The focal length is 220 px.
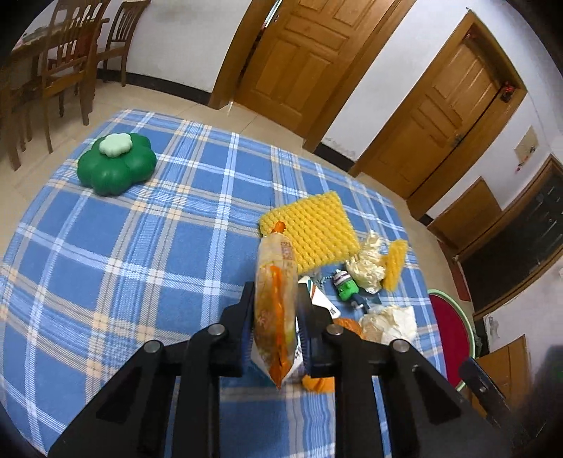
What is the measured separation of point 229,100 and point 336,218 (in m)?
1.99

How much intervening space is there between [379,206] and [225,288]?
33.8 centimetres

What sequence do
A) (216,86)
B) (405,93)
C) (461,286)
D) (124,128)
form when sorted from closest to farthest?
(124,128) → (405,93) → (216,86) → (461,286)

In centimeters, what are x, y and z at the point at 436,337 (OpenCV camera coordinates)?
(24.7, 16.3, 24.1)

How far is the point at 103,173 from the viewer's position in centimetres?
15.1

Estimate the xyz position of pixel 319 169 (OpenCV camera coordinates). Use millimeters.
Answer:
(71, -111, 365)

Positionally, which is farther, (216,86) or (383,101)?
(216,86)

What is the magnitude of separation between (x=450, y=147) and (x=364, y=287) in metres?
2.33

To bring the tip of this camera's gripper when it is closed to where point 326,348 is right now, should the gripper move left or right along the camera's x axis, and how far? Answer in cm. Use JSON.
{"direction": "right", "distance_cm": 1.8}

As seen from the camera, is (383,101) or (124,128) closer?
(124,128)

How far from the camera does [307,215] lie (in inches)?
8.01

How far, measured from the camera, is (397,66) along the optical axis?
1.03 meters

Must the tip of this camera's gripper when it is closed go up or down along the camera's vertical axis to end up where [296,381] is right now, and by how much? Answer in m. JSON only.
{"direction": "down", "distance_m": 0.086}

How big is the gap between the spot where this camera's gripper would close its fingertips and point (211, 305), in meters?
0.06

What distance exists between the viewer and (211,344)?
6.6 centimetres

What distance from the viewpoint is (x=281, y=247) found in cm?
11.0

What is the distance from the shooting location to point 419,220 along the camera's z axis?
1992 mm

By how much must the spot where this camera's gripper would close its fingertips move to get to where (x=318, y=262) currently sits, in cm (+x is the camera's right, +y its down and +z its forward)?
(3.3, -1.1, 4.4)

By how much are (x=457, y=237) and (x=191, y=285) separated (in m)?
2.90

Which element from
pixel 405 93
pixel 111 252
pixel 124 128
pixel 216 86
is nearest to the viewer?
pixel 111 252

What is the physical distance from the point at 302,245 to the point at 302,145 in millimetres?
1725

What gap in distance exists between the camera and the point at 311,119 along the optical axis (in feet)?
5.53

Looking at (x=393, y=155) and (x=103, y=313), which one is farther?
(x=393, y=155)

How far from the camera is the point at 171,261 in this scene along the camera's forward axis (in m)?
0.16

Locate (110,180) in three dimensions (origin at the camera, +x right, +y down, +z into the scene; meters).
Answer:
(-0.161, -0.050, 0.156)

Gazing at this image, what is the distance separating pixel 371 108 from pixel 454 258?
191.5 centimetres

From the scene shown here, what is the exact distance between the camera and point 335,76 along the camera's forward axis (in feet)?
4.45
